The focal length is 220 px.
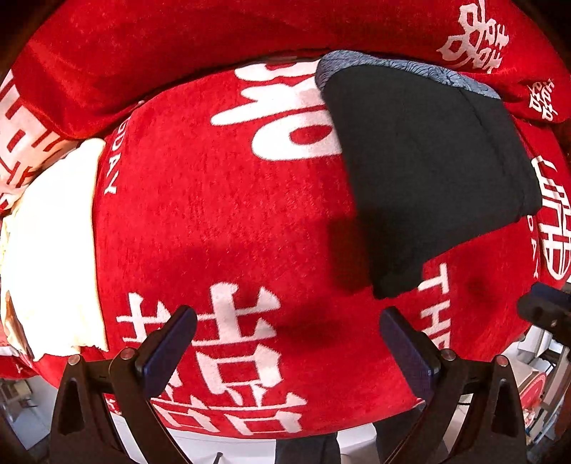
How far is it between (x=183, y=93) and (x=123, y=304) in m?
0.28

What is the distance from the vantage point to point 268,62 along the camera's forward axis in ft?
0.73

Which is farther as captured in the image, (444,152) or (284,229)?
(284,229)

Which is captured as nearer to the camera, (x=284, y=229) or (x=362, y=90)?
(x=362, y=90)

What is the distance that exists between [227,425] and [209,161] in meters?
0.31

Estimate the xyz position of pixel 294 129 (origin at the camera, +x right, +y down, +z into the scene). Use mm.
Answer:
(8, -116, 206)

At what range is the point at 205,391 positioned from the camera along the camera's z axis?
18.3 cm

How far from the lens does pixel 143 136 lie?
0.22 meters

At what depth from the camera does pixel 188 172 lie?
207 mm

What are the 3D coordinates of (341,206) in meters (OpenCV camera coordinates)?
(0.049, -0.032, 0.193)

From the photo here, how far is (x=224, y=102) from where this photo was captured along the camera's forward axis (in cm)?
21.8

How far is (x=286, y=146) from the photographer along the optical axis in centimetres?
20.3

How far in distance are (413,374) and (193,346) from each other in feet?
0.63

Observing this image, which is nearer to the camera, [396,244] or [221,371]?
[396,244]

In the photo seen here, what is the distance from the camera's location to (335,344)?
0.18 meters

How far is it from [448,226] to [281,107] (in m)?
0.20

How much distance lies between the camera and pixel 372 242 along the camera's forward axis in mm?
131
